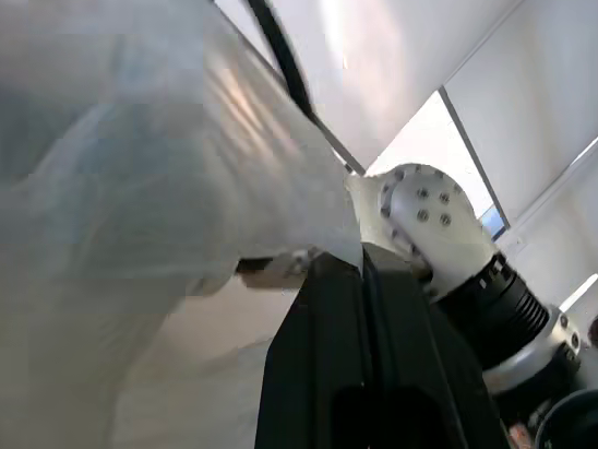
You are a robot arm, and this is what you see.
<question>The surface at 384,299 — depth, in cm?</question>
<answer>7.0 centimetres</answer>
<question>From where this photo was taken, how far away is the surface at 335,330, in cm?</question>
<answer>6.6 centimetres</answer>
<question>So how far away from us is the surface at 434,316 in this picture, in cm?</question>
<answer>7.0 centimetres</answer>
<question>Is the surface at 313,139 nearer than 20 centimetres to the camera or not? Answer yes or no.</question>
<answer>yes</answer>
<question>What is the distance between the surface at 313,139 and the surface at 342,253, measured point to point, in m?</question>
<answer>0.033 metres</answer>
